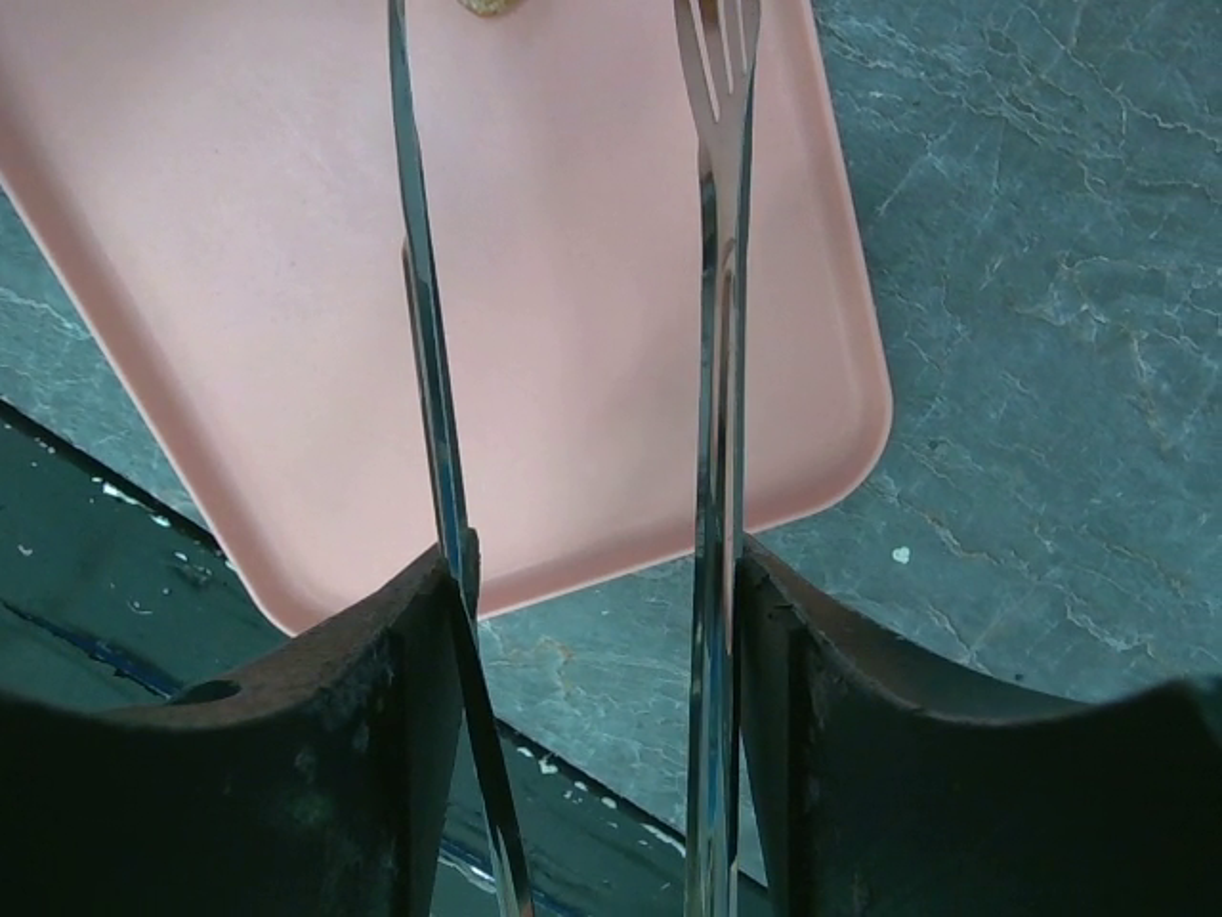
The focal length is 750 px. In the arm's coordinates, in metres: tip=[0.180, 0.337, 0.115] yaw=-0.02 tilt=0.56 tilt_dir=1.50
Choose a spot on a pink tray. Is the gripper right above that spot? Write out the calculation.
Pink tray: pixel (197, 151)
Spot straight below the gripper: (588, 414)
Offset right in the image ≈ -0.111 m
Offset up in the image ≈ 0.081 m
Image right, in the arm's axes = (cos(yaw), sin(yaw)) = (cos(-0.02), sin(-0.02)) = (1.000, -0.020)
Image up, in the arm's axes = (-sin(yaw), cos(yaw)) = (0.020, 1.000)
Move = offset right · image right + offset up · image up = -0.111 · (1.000, -0.020) + 0.081 · (0.020, 1.000) = (-0.109, 0.083) m
Goal = tip + move = (0.180, 0.337) + (-0.109, 0.083) = (0.071, 0.420) m
Length of the move = √((-0.109)² + 0.083²) = 0.137 m
Lined up (within 0.02 m)? 0.137 ≥ 0.02, so no
